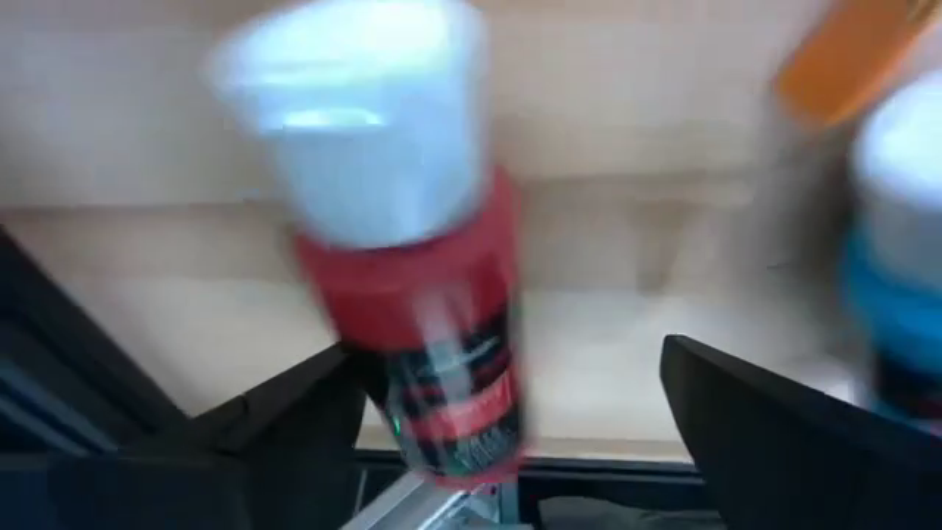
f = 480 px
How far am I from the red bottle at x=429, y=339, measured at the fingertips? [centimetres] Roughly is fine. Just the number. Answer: 4
